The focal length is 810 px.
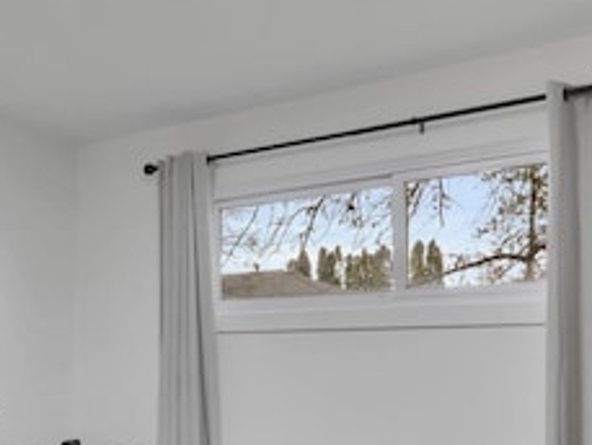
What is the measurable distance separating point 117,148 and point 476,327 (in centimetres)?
220

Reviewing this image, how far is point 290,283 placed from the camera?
427 centimetres

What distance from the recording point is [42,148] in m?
4.54

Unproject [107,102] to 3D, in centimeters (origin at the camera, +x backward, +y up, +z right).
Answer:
(-412, 61, -95)

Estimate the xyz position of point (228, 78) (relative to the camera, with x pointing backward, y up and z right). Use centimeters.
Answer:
(-392, 65, -33)

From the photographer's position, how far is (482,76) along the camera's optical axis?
3.93 metres

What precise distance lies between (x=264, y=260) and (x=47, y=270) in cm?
123

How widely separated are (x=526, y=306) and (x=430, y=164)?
769mm

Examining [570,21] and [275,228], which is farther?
[275,228]

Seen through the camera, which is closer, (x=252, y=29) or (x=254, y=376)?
(x=252, y=29)

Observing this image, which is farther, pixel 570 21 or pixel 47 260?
pixel 47 260

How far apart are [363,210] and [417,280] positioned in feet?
1.44

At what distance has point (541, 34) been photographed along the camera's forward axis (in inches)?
146

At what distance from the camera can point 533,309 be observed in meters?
3.71

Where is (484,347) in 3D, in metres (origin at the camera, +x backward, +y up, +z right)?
(-3.74, -0.56, 0.78)

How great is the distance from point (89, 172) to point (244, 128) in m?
1.02

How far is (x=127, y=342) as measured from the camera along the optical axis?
4469 mm

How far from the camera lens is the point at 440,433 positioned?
12.2 feet

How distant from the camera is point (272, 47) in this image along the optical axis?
3.59 metres

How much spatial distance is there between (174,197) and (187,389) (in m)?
1.02

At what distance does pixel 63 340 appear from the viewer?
4502 mm
